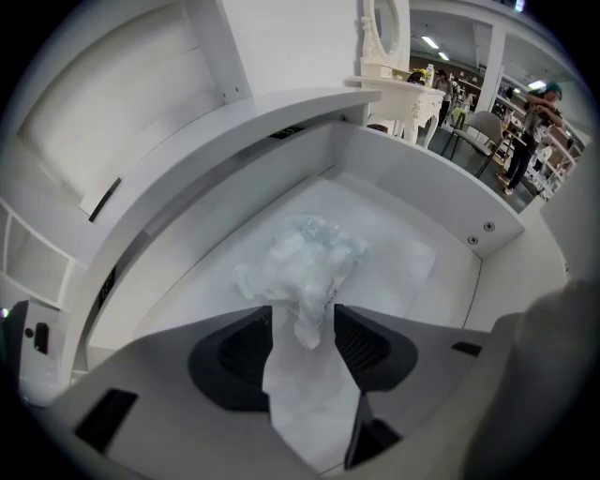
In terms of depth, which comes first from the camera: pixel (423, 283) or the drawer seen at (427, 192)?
Pixel (423, 283) is closest.
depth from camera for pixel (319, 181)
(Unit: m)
About 0.200 metres from the camera.
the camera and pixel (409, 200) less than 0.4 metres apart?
Yes
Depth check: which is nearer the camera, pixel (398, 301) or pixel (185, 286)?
Pixel (398, 301) is closest.
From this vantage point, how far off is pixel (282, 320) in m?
It's roughly 0.117 metres from the lens.
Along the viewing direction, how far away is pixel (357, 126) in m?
It's 0.155 metres away.
